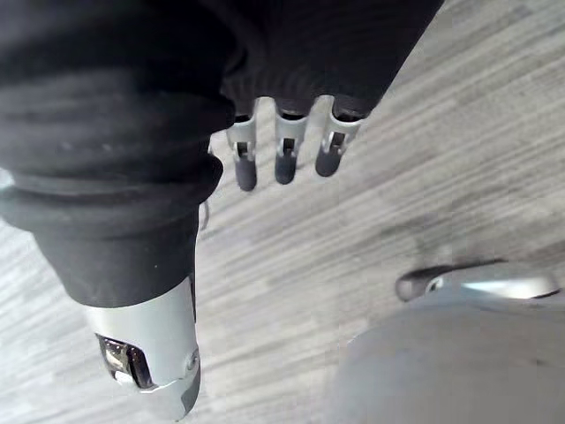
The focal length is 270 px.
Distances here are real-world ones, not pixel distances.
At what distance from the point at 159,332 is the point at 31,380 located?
1234mm

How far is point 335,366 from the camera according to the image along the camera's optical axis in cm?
54.5

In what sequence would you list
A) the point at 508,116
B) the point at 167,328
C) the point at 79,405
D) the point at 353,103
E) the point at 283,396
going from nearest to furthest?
the point at 167,328
the point at 353,103
the point at 508,116
the point at 283,396
the point at 79,405

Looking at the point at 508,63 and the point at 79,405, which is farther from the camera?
the point at 79,405

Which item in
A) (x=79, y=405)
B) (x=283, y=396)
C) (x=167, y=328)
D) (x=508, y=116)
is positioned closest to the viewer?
(x=167, y=328)

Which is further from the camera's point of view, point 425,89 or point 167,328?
point 425,89

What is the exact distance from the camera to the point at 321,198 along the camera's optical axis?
23.13 inches

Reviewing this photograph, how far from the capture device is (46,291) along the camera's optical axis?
0.899 m

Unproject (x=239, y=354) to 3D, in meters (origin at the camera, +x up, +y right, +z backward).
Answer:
(-0.309, -0.085, -0.619)

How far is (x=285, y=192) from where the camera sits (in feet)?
2.032

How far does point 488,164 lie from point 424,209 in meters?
0.136

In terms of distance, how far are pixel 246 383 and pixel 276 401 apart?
0.252ft

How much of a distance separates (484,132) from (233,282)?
1.972 ft

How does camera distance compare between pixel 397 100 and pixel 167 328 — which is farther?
pixel 397 100

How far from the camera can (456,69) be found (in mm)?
523

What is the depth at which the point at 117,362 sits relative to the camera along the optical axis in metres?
0.073

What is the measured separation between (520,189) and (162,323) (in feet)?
2.029

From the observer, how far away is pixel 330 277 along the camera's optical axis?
0.564m

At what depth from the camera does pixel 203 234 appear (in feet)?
2.255

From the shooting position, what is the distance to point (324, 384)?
1.799 ft

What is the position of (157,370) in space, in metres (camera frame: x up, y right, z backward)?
(-0.044, -0.035, -0.078)

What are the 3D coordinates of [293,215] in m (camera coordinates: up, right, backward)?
(0.014, 0.040, -0.606)

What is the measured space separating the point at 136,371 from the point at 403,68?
67.5 centimetres
